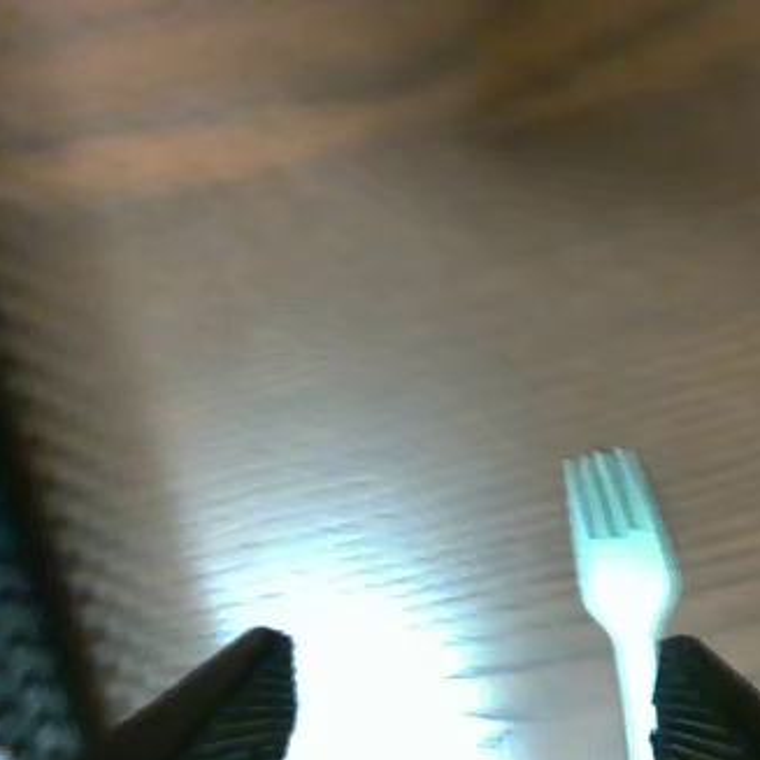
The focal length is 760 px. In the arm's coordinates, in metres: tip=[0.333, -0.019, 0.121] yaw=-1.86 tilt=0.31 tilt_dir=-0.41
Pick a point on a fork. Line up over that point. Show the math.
Fork: pixel (624, 549)
Spot straight below the gripper: (454, 478)
Offset right in the image ≈ 0.051 m
Offset up in the image ≈ -0.022 m
Image right, in the arm's axes = (cos(yaw), sin(yaw)) = (cos(-1.86), sin(-1.86)) = (-0.285, -0.958)
Image up, in the arm's axes = (-sin(yaw), cos(yaw)) = (0.958, -0.285)
Move = offset right × image right + offset up × image up = 0.051 × (-0.285, -0.958) + (-0.022) × (0.958, -0.285) = (-0.036, -0.043) m
Goal = tip + move = (0.333, -0.019) + (-0.036, -0.043) = (0.297, -0.062) m
Distance to move = √((-0.036)² + (-0.043)²) = 0.056 m
Lined up to begin with (within 0.02 m)? 0.056 ≥ 0.02, so no
